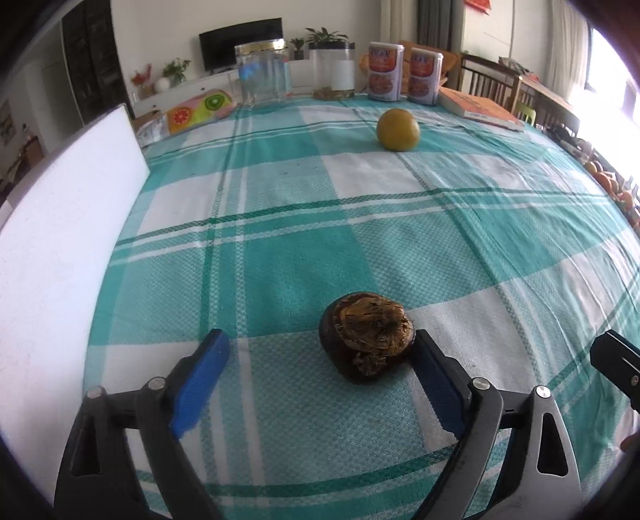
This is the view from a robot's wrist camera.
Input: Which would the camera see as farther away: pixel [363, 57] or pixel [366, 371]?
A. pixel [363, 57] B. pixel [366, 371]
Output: A.
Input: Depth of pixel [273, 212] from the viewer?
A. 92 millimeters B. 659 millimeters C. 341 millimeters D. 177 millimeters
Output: D.
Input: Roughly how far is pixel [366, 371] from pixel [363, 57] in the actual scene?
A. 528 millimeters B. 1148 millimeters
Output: A.
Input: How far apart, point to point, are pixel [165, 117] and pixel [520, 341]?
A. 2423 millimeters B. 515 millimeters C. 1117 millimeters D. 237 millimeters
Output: B.
